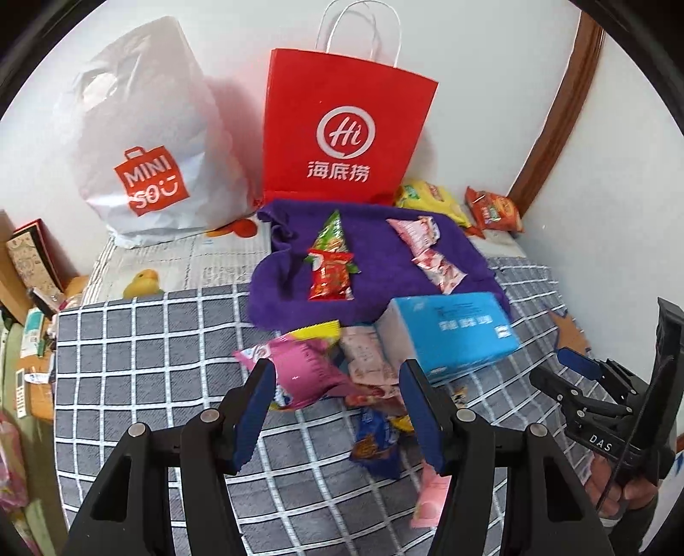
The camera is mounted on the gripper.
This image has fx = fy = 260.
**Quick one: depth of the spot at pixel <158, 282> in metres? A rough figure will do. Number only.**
0.28

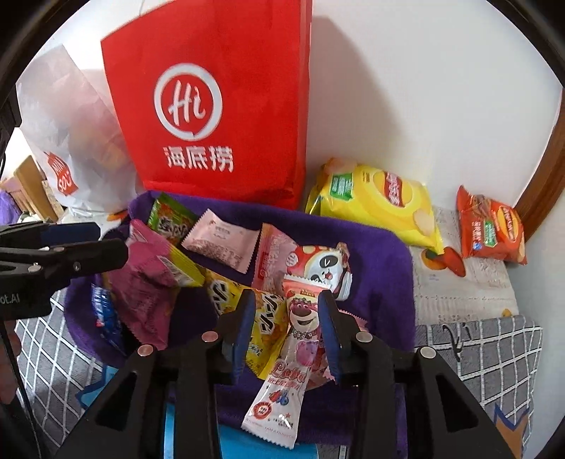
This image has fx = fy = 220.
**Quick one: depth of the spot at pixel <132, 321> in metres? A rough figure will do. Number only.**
0.14

